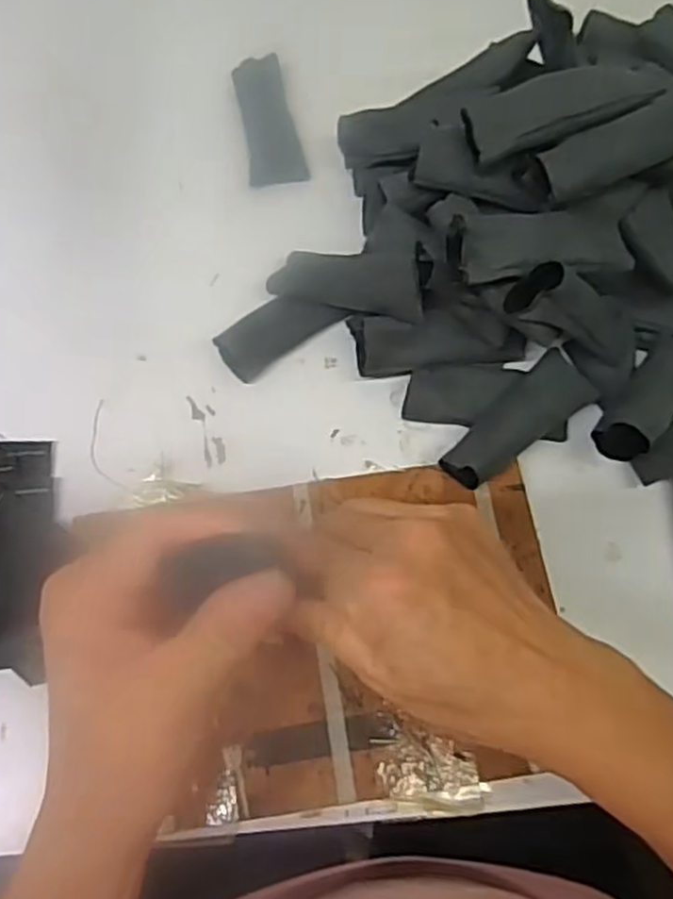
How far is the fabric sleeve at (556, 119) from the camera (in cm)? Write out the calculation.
Edge pixels: (474, 145), (660, 69)
Real size ≈ 11.3 cm
Size in pixels = √((660 − 474)² + (145 − 69)²) = 201 px
Focal length ≈ 730 px
Depth = focal length × real size ÷ size in pixels = 730 × 11.3 ÷ 201 = 41.0 cm
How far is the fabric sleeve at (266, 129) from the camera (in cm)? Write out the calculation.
Edge pixels: (259, 58), (280, 184)
Real size ≈ 9.5 cm
Size in pixels = √((280 − 259)² + (184 − 58)²) = 128 px
Depth = focal length × real size ÷ size in pixels = 730 × 9.5 ÷ 128 = 54.2 cm
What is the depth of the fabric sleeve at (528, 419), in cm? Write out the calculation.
Edge pixels: (456, 480), (577, 370)
Real size ≈ 9.9 cm
Size in pixels = √((577 − 456)² + (480 − 370)²) = 164 px
Depth = focal length × real size ÷ size in pixels = 730 × 9.9 ÷ 164 = 44.1 cm
